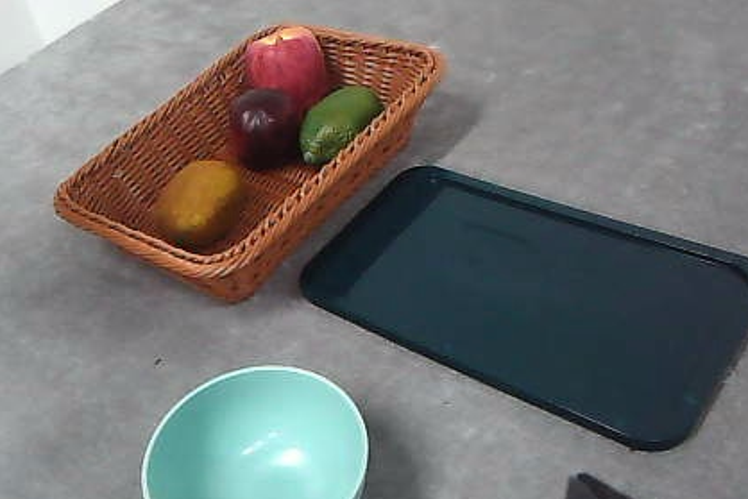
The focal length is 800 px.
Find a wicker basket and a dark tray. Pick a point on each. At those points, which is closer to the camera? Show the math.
Wicker basket: at (119, 185), depth ~ 64.5 cm
Dark tray: at (535, 303), depth ~ 52.0 cm
Comparison: 52.0 < 64.5
Answer: dark tray
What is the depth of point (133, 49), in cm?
89.0
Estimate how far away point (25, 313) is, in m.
0.62
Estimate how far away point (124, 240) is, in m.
0.56
